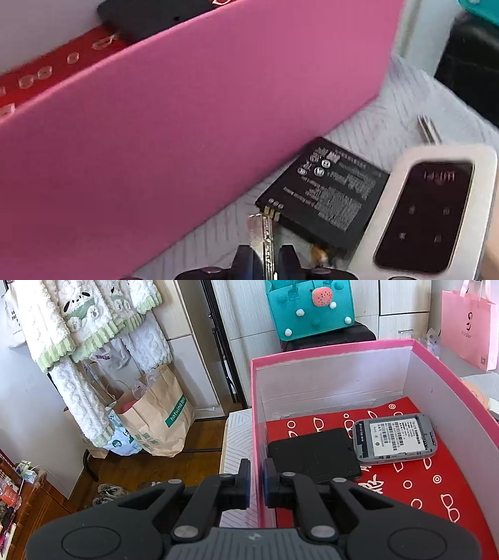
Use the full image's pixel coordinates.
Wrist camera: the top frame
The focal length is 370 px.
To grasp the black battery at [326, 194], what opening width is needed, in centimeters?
Around 5.1 cm, I'd say.
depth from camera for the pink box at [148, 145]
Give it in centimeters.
The pink box at [148, 145] sits about 12.4 cm away.
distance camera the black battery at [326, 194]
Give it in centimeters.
18.7 cm or so.
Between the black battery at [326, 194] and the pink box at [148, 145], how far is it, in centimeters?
Straight line: 9.8 cm.
